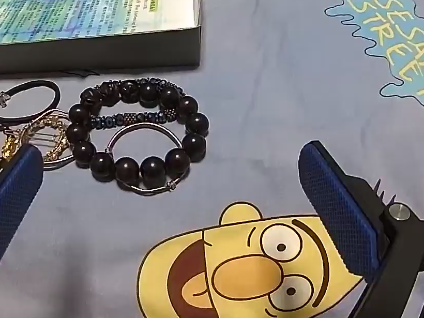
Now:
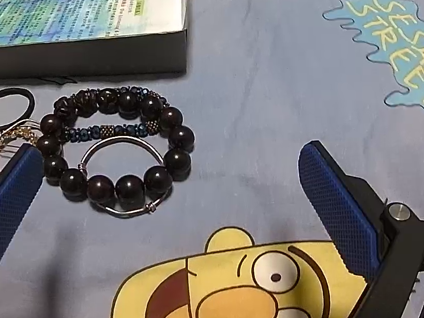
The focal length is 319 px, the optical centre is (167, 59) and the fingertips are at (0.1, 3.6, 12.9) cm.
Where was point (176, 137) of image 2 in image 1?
[192, 123]
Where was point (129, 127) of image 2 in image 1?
[150, 115]
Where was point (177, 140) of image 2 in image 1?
[193, 126]
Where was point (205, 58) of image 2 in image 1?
[217, 52]
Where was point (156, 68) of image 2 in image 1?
[173, 61]
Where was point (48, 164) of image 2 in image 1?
[78, 149]
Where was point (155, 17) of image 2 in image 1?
[169, 14]
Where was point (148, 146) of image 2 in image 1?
[168, 131]
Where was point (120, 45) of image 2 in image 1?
[138, 41]
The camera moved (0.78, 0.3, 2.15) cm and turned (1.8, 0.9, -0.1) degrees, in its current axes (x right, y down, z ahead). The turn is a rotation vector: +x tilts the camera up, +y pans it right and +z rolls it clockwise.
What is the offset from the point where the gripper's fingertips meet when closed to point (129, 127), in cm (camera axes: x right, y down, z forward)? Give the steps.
Match in image 1: (150, 115)
Lens distortion: small
With the camera's turn undone = (150, 115) rotated by (-1.8, -0.9, 0.1) degrees = (145, 125)
Disparity in x = 145 − 129 = 16 px
Pixels from centre = 145 − 167 = -22 px
Depth = (focal length × move right − pixels from centre × move ahead) / disparity = (319 × 0.78 − (-22) × 2.15) / 16 = (248.82 − (-47.3)) / 16 = 296.12 / 16 = 18.5 cm
Right of the camera ≈ -2.3 cm
Down from the camera ≈ 4.1 cm
From the fingertips = (right, down, depth) − fingertips = (-2.3, 4.1, 18.5) − (0.1, 3.6, 12.9) = (-2.4, 0.5, 5.6) cm
Between the fingers? no
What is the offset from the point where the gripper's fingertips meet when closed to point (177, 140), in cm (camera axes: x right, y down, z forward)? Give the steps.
Match in image 1: (193, 126)
Lens distortion: too large to triangulate
Depth ≈ 17.0 cm
Right of the camera = (x − centre x) × depth / focal length = (177 − 167) × 17.0 / 319 = 0.5 cm
Down from the camera = (y − centre y) × depth / focal length = (140 − 59) × 17.0 / 319 = 4.3 cm
From the fingertips = (right, down, depth) − fingertips = (0.5, 4.3, 17.0) − (0.1, 3.6, 12.9) = (0.4, 0.7, 4.1) cm
Between the fingers? no
